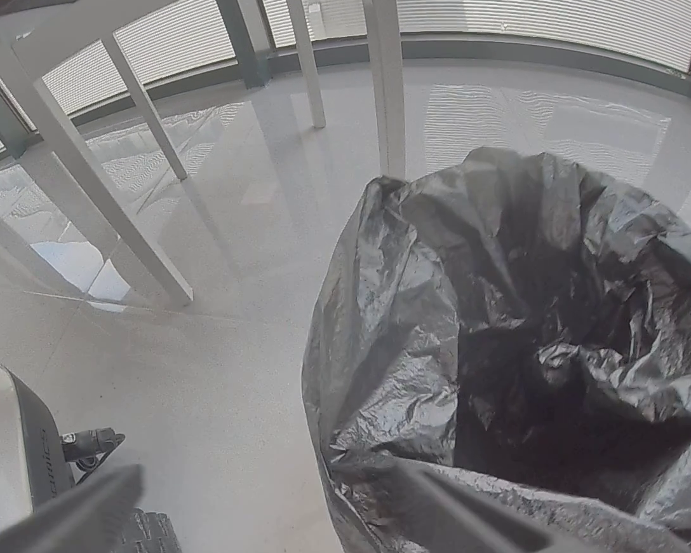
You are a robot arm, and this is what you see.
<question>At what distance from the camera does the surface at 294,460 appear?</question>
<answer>Close to 30.8 centimetres.</answer>
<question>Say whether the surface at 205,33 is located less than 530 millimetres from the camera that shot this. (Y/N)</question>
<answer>N.</answer>
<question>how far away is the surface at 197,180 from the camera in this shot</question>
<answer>The depth is 64.2 centimetres.</answer>
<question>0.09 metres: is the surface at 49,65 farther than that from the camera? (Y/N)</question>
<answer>Y.</answer>
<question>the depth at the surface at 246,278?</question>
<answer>I'd estimate 46.6 centimetres.</answer>
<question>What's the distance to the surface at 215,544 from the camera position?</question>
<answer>About 25.2 centimetres from the camera.</answer>
